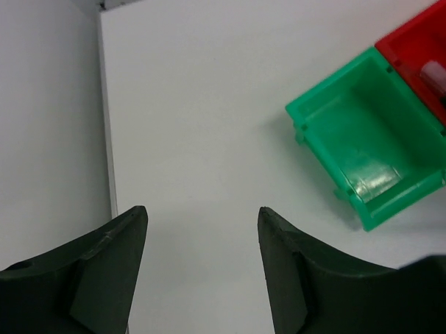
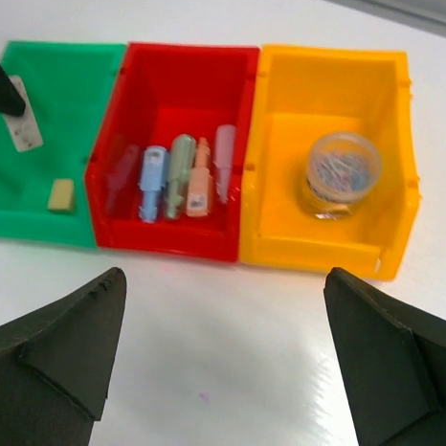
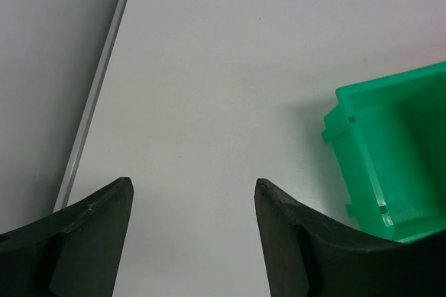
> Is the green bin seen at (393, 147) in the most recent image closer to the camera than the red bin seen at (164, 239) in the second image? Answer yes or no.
No.
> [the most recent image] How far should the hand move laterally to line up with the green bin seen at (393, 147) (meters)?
Right by 0.232 m.
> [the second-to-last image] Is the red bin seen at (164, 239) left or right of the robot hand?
Left.
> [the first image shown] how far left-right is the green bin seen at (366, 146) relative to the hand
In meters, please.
Right by 0.214 m.
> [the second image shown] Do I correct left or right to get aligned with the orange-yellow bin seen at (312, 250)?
Right.
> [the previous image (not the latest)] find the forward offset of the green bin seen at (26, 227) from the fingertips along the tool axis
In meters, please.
0.124 m.
